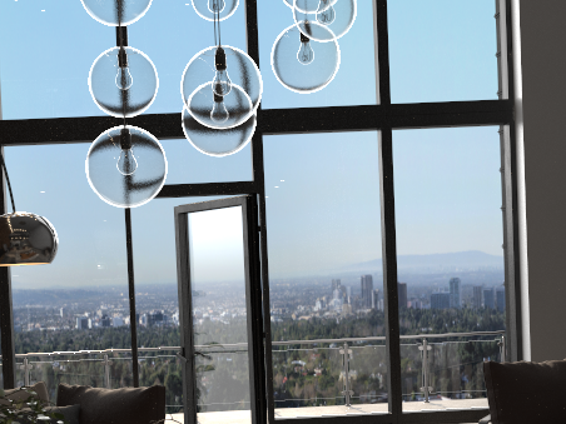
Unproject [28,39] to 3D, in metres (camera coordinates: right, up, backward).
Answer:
(-1.69, 1.13, -7.32)

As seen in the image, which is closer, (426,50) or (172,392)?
(426,50)

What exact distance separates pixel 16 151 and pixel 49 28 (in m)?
0.84

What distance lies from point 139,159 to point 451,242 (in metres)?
4.64

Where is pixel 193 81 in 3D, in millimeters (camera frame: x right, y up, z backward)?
(-259, 369, -3200)

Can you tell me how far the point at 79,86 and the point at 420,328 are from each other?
2792 mm

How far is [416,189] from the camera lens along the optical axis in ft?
24.6

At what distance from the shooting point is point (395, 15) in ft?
24.9

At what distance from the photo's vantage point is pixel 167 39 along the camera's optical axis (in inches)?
292

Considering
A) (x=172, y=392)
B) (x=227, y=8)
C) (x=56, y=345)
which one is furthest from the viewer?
(x=172, y=392)

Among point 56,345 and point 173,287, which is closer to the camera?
point 56,345

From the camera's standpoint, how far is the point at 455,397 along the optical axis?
744 centimetres

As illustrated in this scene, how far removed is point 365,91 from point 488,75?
2.76 ft

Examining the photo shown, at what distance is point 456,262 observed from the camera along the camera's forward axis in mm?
7504

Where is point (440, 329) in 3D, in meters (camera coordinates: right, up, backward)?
(1.06, -0.80, -7.46)

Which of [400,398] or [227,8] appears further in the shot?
[400,398]

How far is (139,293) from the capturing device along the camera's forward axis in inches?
963

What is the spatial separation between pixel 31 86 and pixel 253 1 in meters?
1.56

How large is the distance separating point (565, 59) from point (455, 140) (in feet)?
2.79

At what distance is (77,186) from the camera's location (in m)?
7.28

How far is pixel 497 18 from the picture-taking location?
765cm

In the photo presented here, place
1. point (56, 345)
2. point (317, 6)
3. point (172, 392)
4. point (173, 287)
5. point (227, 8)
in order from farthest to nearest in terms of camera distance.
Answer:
point (173, 287)
point (172, 392)
point (56, 345)
point (227, 8)
point (317, 6)

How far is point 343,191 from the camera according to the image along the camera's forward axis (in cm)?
746
